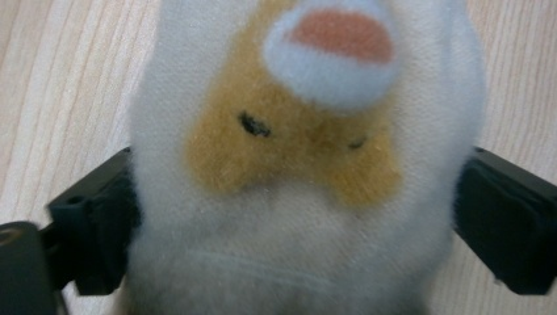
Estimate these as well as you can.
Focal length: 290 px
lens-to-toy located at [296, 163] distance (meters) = 0.070
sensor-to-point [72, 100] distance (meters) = 0.100
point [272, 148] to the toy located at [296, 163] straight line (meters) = 0.007
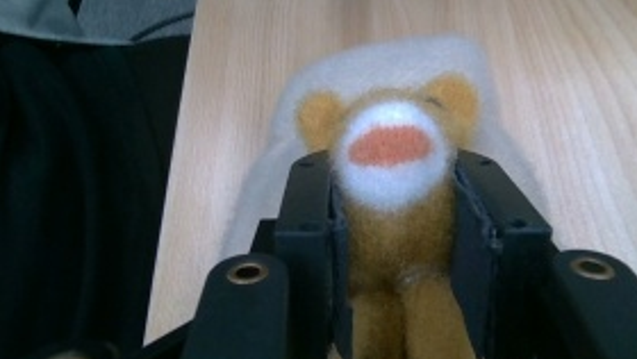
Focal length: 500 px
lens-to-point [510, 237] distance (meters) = 0.071
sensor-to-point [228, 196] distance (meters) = 0.230
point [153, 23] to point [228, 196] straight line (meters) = 0.987
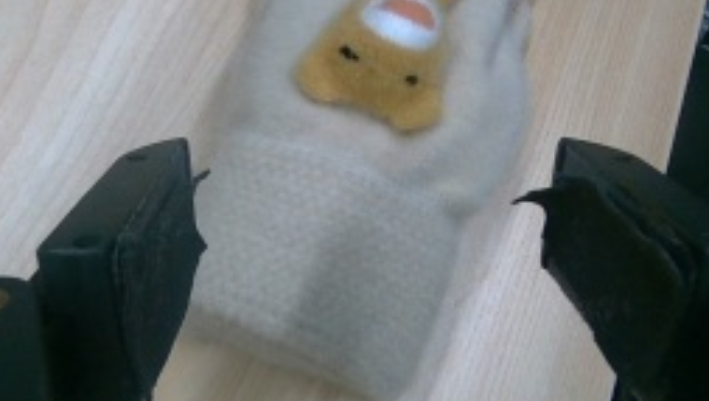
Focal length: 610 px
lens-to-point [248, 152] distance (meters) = 0.162
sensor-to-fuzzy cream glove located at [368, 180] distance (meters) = 0.163
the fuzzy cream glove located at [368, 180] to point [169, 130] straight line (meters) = 0.078
